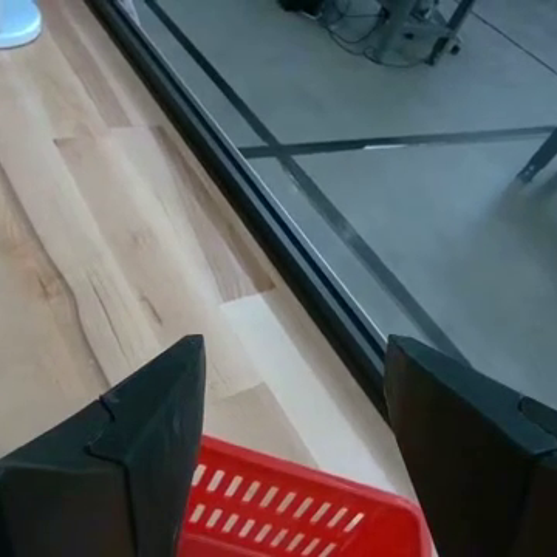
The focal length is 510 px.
How far ahead of the fingertips, along the approach axis, is the red basket @ (x=291, y=503) (cm)? Round it. 5 centimetres
